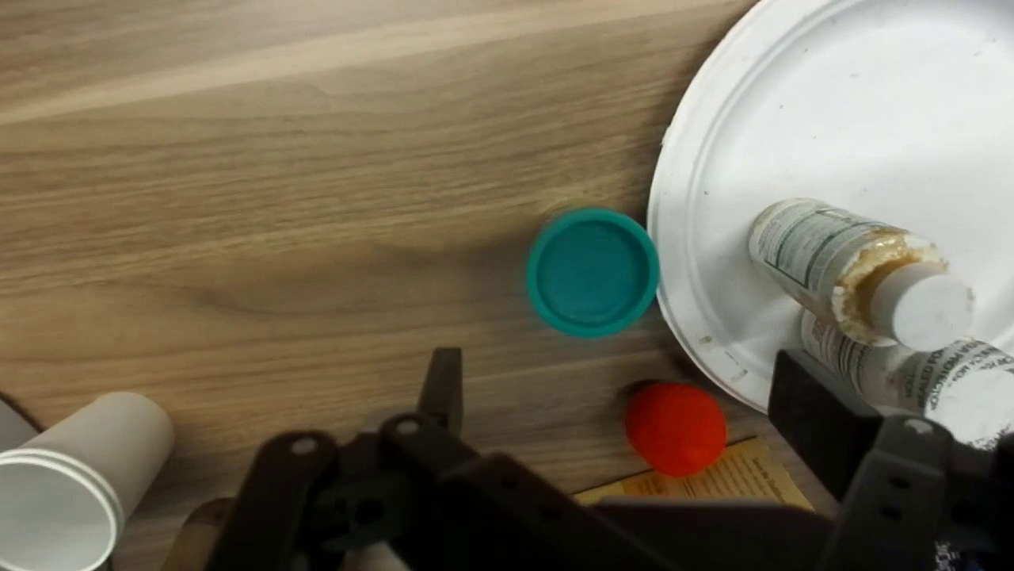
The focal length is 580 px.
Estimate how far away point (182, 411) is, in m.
0.298
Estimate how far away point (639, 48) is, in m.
0.245
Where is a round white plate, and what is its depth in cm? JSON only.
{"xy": [846, 108], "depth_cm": 25.3}
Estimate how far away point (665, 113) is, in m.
0.253
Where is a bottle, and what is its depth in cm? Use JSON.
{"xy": [857, 268], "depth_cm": 19.8}
